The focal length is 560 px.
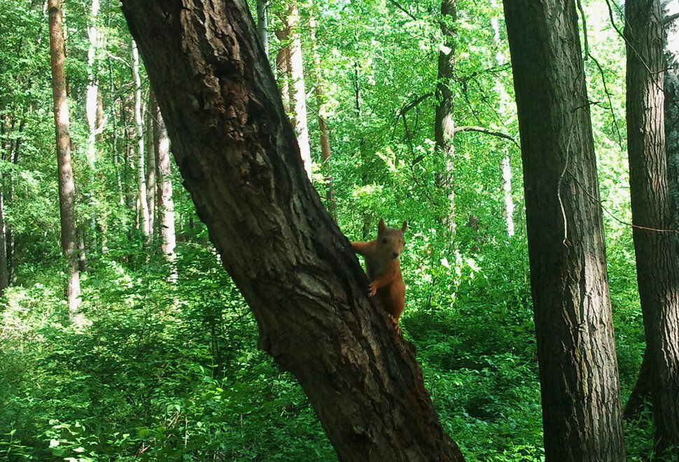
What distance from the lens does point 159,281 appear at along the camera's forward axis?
23.0 feet

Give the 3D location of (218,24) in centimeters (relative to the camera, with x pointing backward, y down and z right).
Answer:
(-208, -76, -45)

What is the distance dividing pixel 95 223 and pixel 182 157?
24460 millimetres

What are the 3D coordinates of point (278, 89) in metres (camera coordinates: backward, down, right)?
(-2.38, -0.60, -0.26)

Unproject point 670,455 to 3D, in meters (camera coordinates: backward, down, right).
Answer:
(-4.96, 1.97, 2.91)

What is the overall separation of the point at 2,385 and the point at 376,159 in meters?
9.35

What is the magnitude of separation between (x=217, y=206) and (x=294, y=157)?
0.37 m

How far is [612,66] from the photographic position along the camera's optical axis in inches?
683

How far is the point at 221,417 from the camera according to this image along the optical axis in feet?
12.8

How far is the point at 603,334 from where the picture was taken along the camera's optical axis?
3.47 meters

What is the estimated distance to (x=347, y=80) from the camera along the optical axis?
20109mm

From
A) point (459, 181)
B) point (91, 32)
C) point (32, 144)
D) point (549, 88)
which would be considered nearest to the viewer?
point (549, 88)

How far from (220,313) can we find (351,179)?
872 centimetres

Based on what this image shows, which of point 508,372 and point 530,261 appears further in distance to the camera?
point 508,372

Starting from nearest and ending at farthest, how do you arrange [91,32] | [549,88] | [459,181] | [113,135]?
[549,88]
[459,181]
[91,32]
[113,135]

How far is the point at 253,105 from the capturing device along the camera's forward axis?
2.15 m

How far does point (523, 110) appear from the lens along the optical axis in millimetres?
3648

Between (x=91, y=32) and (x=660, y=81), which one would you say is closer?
(x=660, y=81)

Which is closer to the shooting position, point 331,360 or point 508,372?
point 331,360

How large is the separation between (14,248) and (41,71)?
25.0 feet

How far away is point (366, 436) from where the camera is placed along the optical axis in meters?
2.38

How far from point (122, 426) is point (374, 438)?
3.32 meters

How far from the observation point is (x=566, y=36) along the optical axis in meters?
3.55
